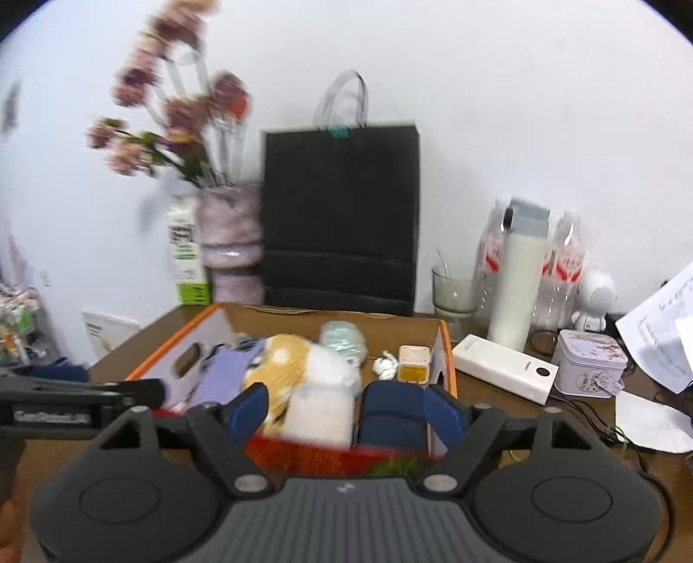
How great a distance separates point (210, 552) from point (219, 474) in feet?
0.074

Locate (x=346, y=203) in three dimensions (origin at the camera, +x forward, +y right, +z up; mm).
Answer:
(462, -3, 162)

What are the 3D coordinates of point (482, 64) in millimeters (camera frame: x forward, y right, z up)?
(389, 226, 418)

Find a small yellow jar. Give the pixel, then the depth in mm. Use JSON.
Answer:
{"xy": [414, 361], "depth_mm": 394}

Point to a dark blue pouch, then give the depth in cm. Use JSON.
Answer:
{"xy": [392, 411], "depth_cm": 31.3}

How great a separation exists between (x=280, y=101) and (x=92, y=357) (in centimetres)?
131.7

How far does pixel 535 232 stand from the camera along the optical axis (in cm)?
36.3

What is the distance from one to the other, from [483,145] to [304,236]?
341mm

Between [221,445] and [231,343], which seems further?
[231,343]

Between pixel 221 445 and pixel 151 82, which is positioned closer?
pixel 221 445

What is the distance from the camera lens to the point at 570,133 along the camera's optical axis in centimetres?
39.2

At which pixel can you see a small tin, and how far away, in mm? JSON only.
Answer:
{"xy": [590, 361], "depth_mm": 332}

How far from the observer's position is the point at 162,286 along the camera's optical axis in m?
0.783

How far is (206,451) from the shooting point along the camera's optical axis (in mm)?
65

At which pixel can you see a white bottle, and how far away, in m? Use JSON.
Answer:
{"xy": [517, 277], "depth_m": 0.397}

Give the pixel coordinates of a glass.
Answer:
(452, 292)

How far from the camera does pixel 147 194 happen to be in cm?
68.0

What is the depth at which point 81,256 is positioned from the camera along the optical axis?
85.6 centimetres

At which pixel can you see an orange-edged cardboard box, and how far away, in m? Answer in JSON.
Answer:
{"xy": [186, 346], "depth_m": 0.381}

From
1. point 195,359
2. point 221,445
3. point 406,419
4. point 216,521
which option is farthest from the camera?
point 195,359

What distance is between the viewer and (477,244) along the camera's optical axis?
0.533m

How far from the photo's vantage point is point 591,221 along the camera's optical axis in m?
0.442

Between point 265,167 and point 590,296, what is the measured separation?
0.592 m
